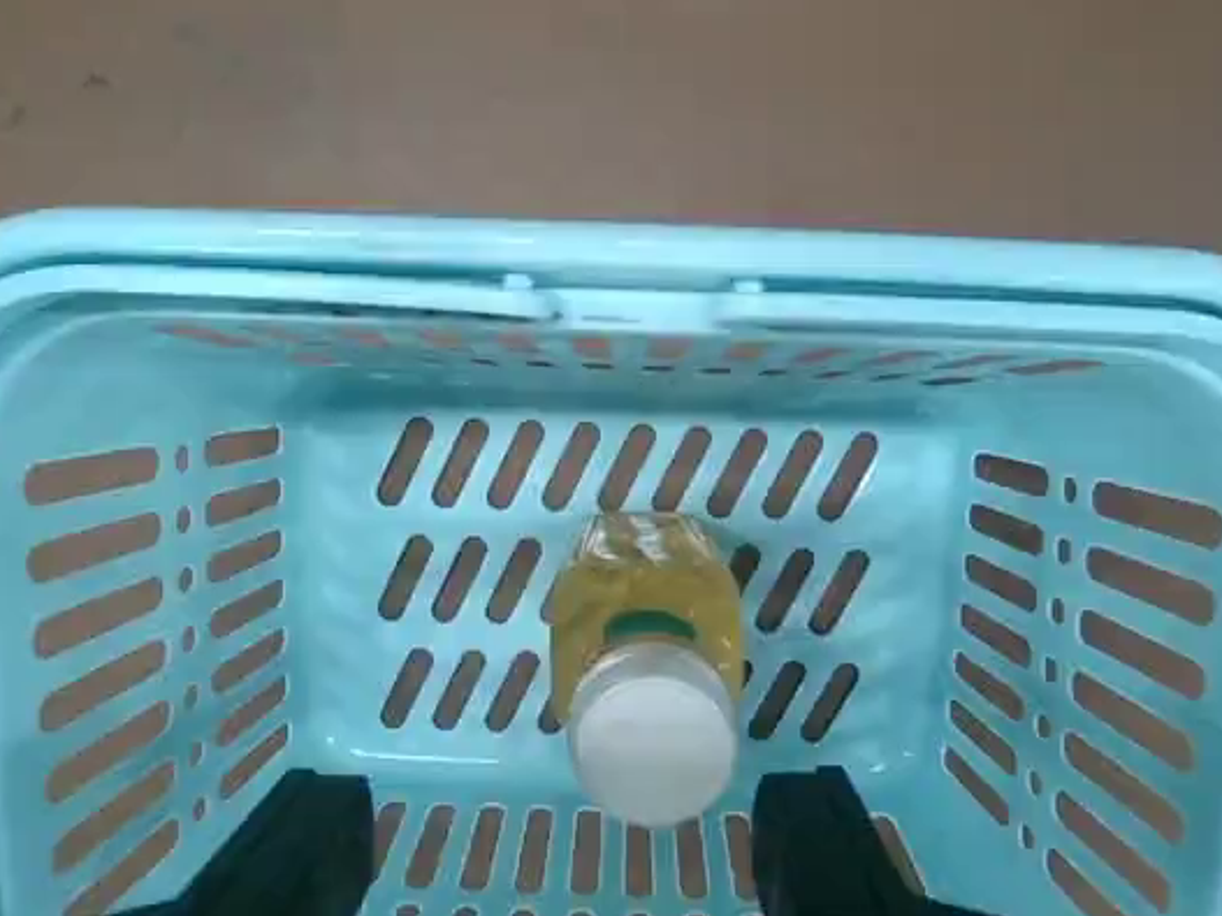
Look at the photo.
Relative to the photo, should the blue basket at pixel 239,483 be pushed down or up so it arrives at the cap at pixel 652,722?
down
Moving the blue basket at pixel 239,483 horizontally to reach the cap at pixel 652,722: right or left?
right
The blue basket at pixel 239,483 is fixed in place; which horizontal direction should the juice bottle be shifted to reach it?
left
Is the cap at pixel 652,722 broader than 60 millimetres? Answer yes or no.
no
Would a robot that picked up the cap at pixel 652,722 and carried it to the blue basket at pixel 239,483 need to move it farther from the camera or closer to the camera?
farther
